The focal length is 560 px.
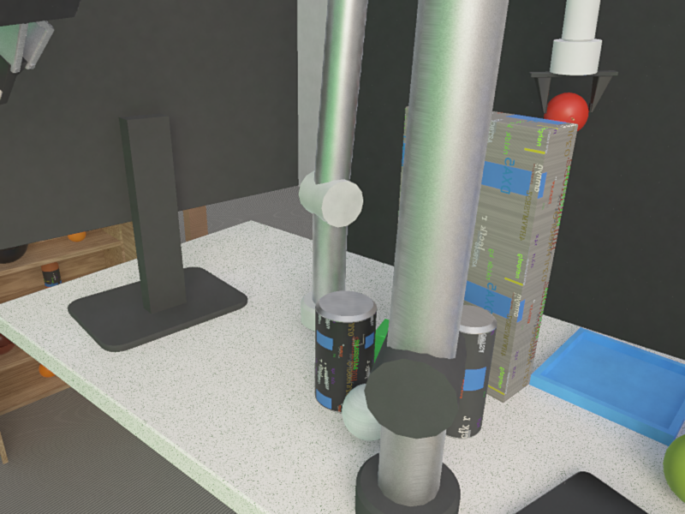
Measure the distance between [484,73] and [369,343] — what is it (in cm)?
33.4

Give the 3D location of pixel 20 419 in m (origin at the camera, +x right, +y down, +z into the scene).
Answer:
(-1.095, 0.551, 1.898)

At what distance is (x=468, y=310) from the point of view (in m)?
0.562

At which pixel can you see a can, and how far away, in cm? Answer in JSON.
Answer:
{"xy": [342, 345], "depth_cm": 57.8}

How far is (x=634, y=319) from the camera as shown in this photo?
104.7cm

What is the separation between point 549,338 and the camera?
2.539 ft

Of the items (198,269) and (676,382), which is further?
(198,269)

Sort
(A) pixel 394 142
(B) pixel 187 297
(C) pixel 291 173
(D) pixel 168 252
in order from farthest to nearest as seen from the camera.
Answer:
(A) pixel 394 142
(C) pixel 291 173
(B) pixel 187 297
(D) pixel 168 252

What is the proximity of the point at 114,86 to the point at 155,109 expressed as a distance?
0.059m

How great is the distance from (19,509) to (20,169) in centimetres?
132.5

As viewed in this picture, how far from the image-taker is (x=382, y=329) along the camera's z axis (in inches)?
27.60

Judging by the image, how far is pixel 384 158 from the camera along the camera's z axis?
4.234 feet

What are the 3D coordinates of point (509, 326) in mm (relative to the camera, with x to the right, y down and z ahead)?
(181, 76, 606)

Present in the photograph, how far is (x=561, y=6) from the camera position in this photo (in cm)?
96.8

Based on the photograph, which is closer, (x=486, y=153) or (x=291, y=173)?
(x=486, y=153)

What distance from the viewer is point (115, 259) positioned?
6.977ft

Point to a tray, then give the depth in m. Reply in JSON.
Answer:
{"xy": [617, 384], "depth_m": 0.675}

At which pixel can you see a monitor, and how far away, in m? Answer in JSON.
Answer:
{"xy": [150, 143], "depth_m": 0.713}

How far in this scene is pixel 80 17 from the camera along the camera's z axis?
639mm

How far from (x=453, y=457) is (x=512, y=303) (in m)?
0.171
